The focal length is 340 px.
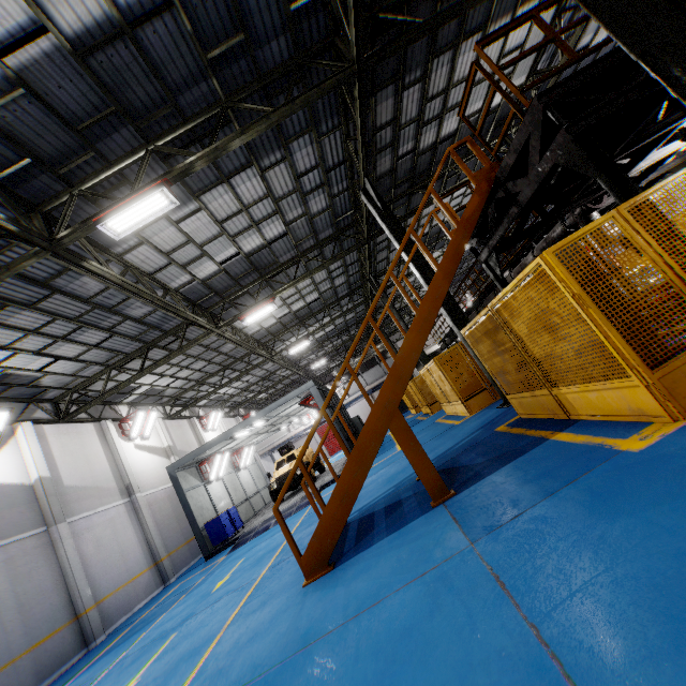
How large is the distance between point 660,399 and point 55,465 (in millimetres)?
17798

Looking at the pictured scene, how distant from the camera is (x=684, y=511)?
2.39m

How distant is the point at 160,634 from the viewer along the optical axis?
24.9 feet

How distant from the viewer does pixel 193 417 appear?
24.5 meters

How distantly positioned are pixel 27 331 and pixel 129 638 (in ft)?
30.1

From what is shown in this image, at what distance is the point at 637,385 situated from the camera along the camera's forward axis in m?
3.78

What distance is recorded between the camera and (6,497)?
11.1 metres

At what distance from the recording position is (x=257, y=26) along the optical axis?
6.74 m

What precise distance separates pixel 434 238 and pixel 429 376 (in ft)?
37.8

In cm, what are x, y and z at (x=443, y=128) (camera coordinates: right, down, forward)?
(370, -793, 1265)

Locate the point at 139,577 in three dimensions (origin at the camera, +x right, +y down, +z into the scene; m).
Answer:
(-8.23, 9.49, 13.90)

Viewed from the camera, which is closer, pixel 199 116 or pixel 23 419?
pixel 199 116

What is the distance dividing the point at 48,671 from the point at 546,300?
613 inches

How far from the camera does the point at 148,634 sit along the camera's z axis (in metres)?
8.23

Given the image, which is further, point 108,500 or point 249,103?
point 108,500

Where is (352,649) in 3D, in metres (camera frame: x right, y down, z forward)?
(0.08, 2.75, 3.09)

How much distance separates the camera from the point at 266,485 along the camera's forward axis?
2486 cm

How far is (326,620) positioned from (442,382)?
9.81m

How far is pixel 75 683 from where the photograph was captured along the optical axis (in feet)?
25.4

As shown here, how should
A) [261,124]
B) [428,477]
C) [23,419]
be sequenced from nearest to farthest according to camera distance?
[428,477] → [261,124] → [23,419]

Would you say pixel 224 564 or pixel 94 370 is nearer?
pixel 224 564

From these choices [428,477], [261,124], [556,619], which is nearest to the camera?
[556,619]

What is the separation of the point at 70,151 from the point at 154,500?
1585 centimetres
